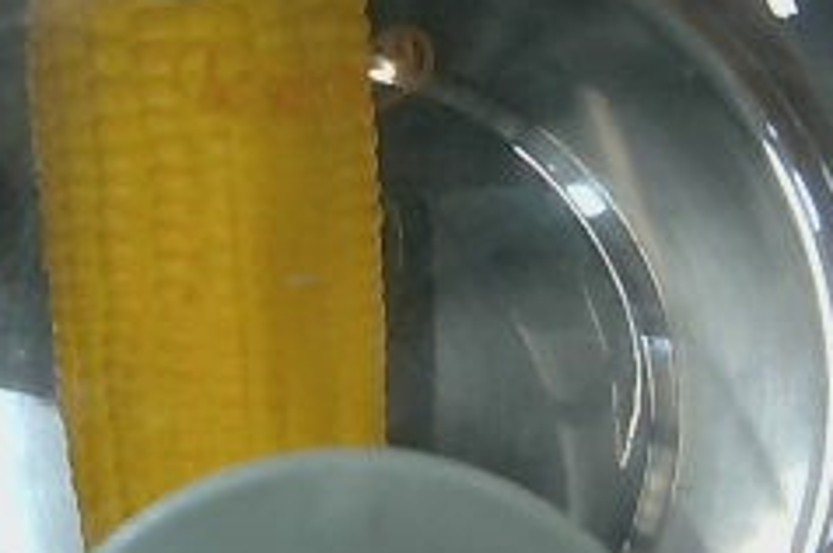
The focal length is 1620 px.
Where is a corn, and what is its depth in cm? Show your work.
Pixel: (208, 117)
Opposite edges: (42, 232), (377, 204)
Apparent span = sqrt((377 - 42)^2 + (232 - 204)^2) = 336 px
Real span: about 4.9 cm
Distance from the camera = focal length * real span / apparent span = 1620 * 4.9 / 336 = 23.6 cm
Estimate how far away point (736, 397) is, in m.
0.279
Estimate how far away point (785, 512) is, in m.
0.276
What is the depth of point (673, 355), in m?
0.284
